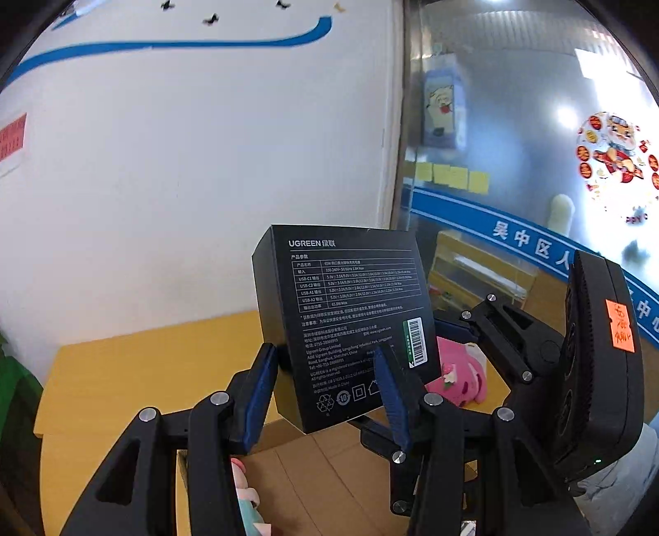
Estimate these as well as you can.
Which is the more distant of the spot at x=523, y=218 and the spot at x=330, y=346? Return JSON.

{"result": "spot at x=523, y=218"}

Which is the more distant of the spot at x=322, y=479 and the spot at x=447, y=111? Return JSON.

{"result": "spot at x=447, y=111"}

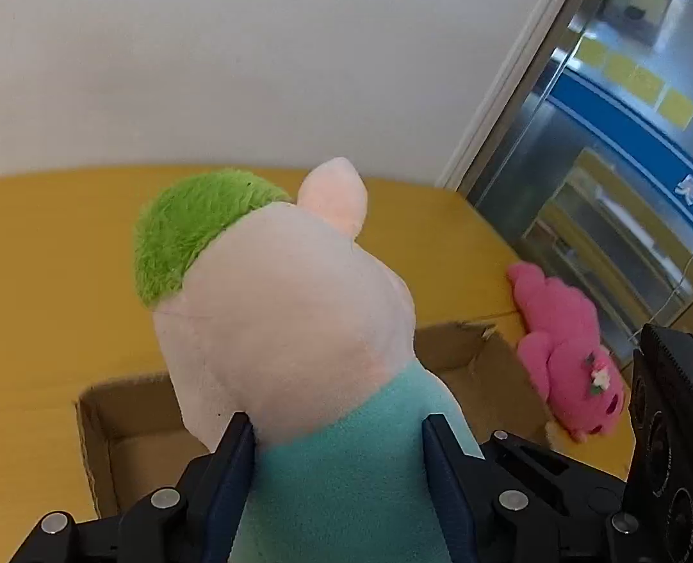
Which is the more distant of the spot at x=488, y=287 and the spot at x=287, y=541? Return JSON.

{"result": "spot at x=488, y=287"}

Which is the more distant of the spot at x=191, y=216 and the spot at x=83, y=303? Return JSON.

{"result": "spot at x=83, y=303"}

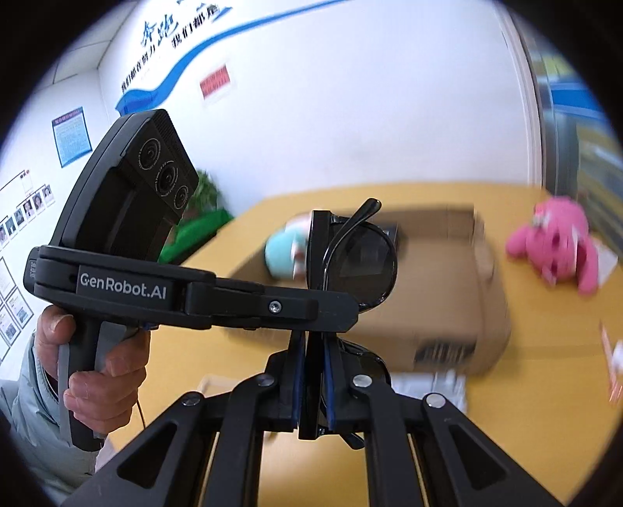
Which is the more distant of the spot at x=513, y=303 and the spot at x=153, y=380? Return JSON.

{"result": "spot at x=153, y=380"}

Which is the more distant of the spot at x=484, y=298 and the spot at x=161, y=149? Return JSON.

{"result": "spot at x=484, y=298"}

